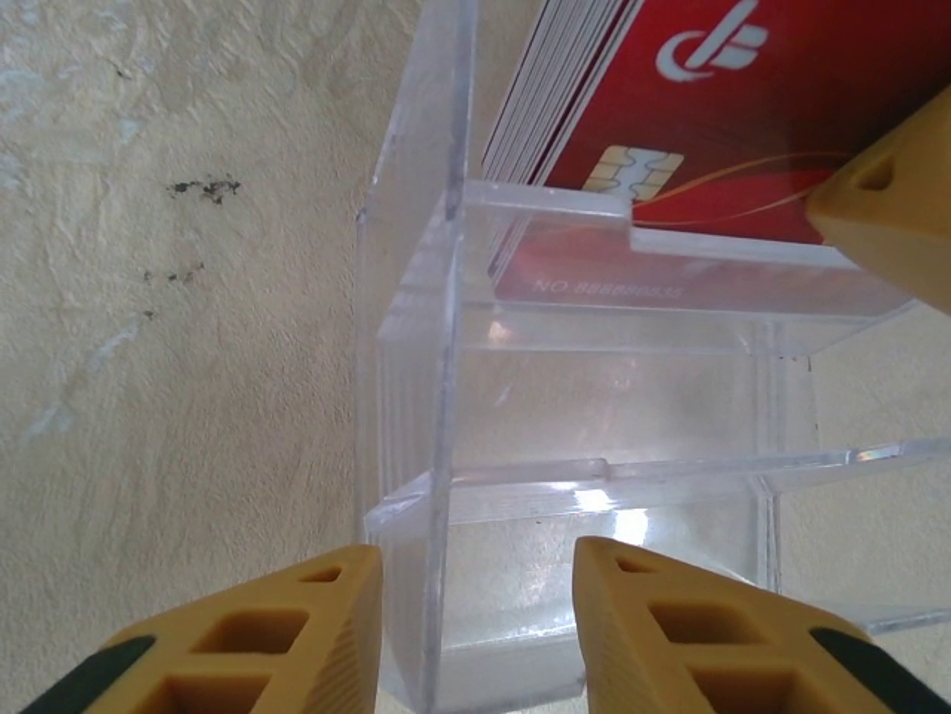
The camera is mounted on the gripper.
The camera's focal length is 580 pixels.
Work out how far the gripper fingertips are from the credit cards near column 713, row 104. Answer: Around 7.4 cm.
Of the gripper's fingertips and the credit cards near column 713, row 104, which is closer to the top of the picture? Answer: The credit cards near column 713, row 104.
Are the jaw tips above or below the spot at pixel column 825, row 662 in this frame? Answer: Above.
